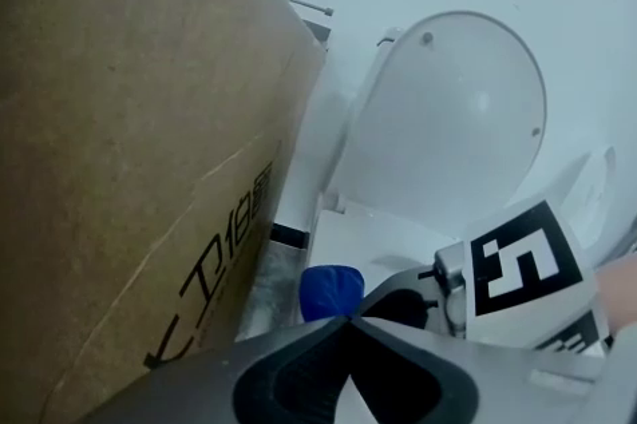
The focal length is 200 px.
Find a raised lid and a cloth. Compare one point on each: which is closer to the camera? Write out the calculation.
Raised lid: pixel (446, 138), depth ≈ 30.8 cm
Cloth: pixel (329, 292), depth ≈ 19.1 cm
Comparison: 19.1 < 30.8
Closer: cloth
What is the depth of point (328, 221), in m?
0.328
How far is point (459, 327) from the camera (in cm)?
11.0
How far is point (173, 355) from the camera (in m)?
0.116
